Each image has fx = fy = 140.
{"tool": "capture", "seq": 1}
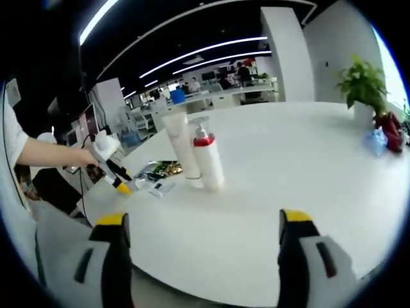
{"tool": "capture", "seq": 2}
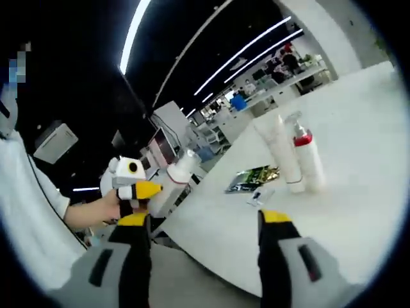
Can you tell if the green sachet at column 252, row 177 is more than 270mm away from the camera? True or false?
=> True.
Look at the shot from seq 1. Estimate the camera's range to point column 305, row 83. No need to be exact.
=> Point column 305, row 83 sits about 1749mm away.
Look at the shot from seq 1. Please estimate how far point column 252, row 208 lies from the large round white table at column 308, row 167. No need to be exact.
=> Close to 190mm.
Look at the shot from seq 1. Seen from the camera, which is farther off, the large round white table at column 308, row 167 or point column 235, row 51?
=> Point column 235, row 51 is more distant.
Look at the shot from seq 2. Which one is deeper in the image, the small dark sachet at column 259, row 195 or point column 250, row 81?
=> Point column 250, row 81 sits farther back.
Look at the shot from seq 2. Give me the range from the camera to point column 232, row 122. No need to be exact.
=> 2926mm.
